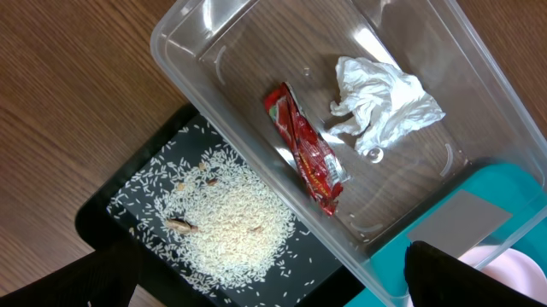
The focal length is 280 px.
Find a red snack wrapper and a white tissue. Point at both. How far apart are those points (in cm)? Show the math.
Red snack wrapper: at (321, 170), depth ≈ 28.4 cm
White tissue: at (394, 109), depth ≈ 25.8 cm
Offset across the image ≈ 8.7 cm
Depth offset = 28.4 - 25.8 = 2.6 cm
Straight-line distance = √(offset across the image² + depth offset²) = √(8.7² + 2.6²) = 9.1 cm
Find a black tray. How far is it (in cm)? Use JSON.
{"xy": [101, 230], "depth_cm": 29.5}
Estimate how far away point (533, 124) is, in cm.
31.9
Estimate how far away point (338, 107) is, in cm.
27.6
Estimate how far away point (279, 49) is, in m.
0.283
